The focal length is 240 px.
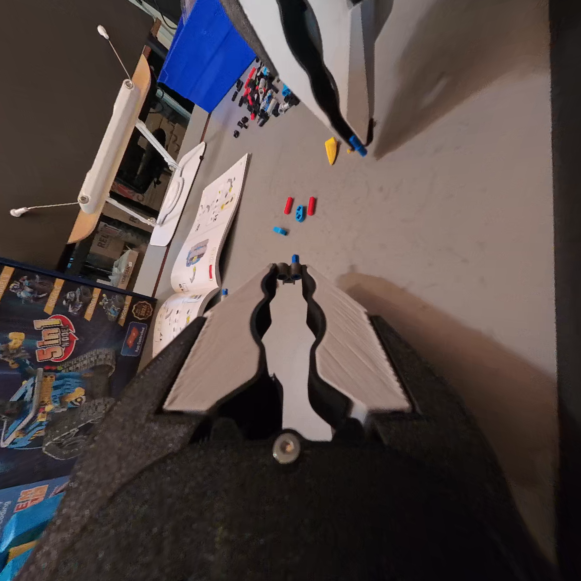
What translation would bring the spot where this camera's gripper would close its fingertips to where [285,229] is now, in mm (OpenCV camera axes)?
(-5, -41, 69)

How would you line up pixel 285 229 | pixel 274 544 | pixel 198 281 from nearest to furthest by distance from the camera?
pixel 274 544, pixel 285 229, pixel 198 281

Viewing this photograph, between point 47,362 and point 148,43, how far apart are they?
73.8 centimetres

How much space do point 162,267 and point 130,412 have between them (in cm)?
45.1

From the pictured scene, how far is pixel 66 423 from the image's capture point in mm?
328

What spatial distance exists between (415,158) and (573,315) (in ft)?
0.372

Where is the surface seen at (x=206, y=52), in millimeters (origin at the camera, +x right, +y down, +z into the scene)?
(-141, -401, 411)

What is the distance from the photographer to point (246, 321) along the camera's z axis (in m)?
0.091

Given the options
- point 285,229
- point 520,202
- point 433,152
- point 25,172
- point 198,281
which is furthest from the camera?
point 25,172

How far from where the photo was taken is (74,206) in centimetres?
37.1

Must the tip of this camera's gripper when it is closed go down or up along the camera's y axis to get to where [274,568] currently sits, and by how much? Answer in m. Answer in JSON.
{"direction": "down", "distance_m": 0.057}

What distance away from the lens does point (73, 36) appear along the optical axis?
0.358 metres

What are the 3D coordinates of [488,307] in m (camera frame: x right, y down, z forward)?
(0.085, 0.007, 0.104)

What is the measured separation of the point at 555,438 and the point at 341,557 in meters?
0.092

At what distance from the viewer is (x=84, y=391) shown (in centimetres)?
34.4

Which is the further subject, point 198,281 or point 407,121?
point 198,281

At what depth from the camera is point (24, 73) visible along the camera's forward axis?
34.2cm

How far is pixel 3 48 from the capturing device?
0.333m

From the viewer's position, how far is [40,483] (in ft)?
1.003

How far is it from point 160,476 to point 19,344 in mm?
398

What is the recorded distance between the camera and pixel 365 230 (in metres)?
0.161

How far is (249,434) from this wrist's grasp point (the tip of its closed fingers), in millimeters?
116

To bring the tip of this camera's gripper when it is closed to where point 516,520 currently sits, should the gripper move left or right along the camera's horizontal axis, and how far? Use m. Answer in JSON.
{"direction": "right", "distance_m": 0.042}

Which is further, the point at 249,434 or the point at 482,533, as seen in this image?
the point at 249,434

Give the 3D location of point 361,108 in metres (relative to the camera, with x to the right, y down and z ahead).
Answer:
(0.041, -0.104, 0.140)

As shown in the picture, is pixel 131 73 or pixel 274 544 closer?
pixel 274 544

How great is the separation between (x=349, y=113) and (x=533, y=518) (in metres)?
0.194
